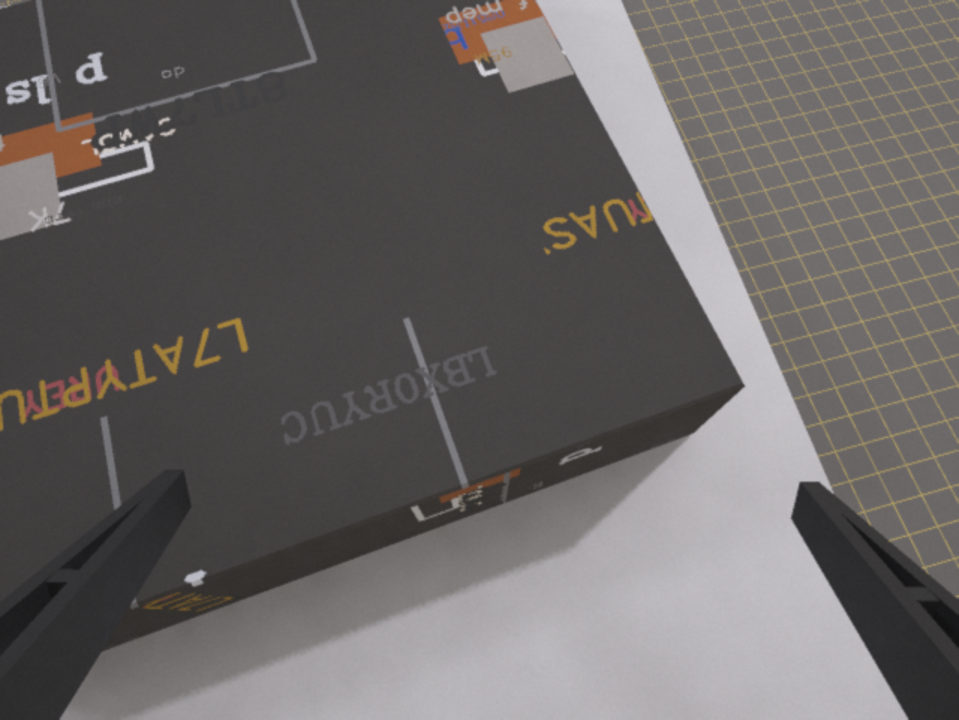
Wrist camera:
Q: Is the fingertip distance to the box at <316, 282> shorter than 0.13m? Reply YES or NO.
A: YES.
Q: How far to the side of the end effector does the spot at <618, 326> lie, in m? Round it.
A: The off-center distance of the spot at <618, 326> from the gripper centerline is 0.03m right.
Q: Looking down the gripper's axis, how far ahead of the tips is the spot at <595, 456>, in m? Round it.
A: Depth-wise, along the approach, the spot at <595, 456> lies in front of the fingers by 0.04m.
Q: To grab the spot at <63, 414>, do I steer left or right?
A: Measured against the claw, the spot at <63, 414> lies left.
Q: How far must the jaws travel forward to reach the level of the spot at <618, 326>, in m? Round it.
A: Moving straight along its axis, the tool tip reaches the level of the spot at <618, 326> after 0.04m.
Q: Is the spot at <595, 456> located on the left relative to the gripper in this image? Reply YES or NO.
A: NO.
